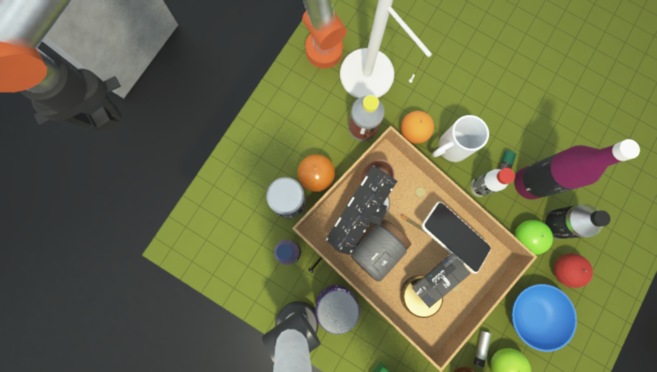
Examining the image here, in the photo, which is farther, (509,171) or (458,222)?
(458,222)

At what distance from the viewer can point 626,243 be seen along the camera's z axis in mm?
904

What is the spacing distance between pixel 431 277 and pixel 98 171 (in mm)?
1559

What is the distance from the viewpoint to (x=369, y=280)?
0.88 meters

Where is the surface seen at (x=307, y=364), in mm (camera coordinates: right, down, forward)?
(-27, 237, 537)

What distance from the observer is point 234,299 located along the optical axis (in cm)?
86.8

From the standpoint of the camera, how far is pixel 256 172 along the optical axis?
0.92 m

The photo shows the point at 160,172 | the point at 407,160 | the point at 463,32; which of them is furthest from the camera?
the point at 160,172

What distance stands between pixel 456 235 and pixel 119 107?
5.263 feet

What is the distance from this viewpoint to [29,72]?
0.47 meters

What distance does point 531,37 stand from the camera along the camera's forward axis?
98.4 cm

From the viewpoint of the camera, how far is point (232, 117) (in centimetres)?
180.9

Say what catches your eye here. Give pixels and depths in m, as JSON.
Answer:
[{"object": "mug", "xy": [466, 136], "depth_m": 0.932}, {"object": "bowl", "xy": [544, 318], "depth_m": 0.869}, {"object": "phone", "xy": [456, 237], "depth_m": 0.838}, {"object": "jar", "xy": [337, 309], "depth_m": 0.749}]

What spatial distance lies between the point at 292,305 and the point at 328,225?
186mm

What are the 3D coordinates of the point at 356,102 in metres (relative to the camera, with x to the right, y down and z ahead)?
(0.056, -0.170, 0.828)

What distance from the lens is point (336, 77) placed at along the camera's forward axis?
957 millimetres

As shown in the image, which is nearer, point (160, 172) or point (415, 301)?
point (415, 301)

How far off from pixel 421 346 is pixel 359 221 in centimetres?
30.6
